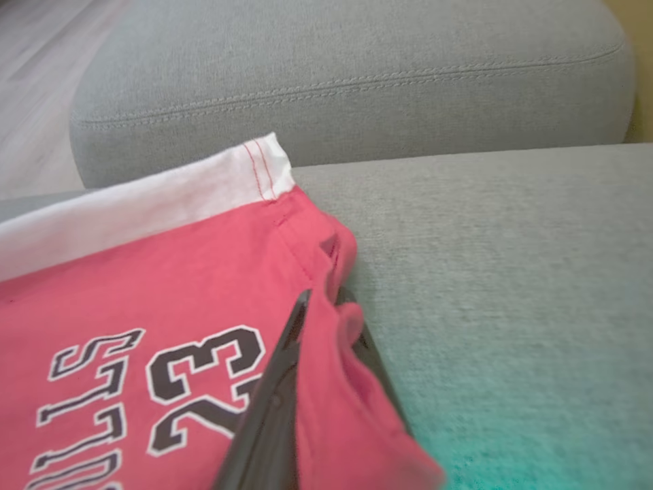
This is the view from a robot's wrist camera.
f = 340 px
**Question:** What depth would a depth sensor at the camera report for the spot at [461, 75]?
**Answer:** 27.9 centimetres

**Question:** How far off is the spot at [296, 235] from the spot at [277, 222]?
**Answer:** 1.5 centimetres

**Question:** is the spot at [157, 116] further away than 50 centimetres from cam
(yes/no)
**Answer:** No

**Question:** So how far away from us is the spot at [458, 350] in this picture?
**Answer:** 9.7 centimetres

